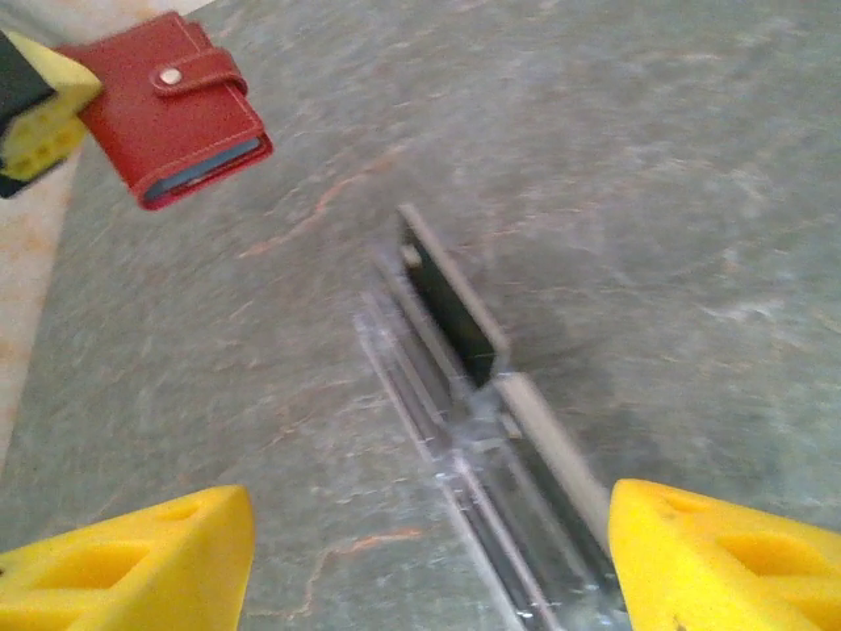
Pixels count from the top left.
(1) Is the card holder small enough across to fit a 3.7 centimetres opening? Write 1 for yes and 0 for no.
Solution: 0
